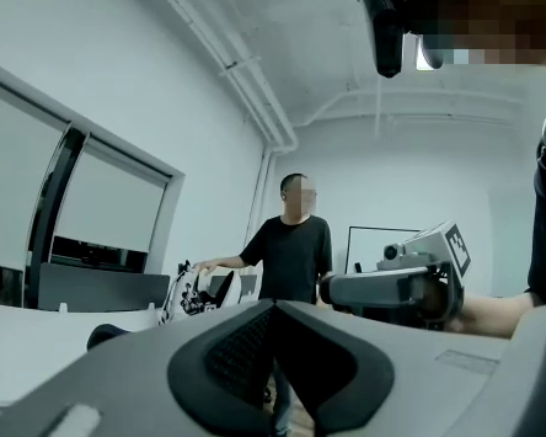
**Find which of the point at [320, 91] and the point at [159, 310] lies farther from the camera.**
The point at [320, 91].

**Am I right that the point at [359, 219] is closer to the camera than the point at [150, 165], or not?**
No.

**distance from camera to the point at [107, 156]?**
96 centimeters.

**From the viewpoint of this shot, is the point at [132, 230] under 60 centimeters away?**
No.

